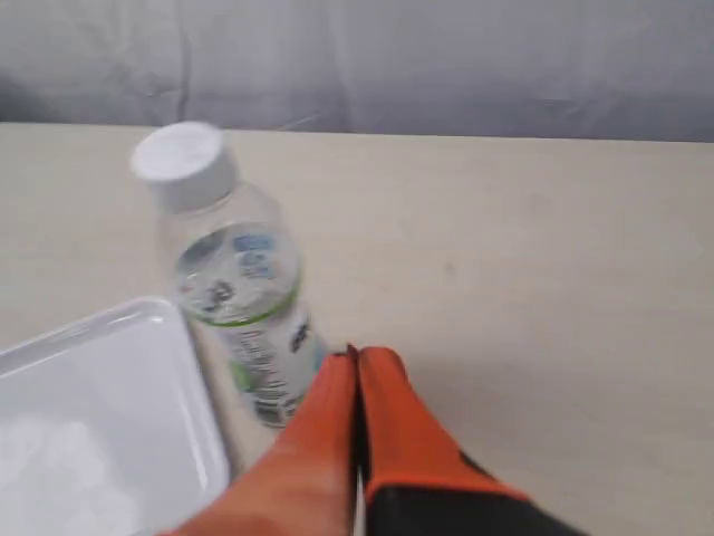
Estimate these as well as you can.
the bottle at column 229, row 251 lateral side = Left.
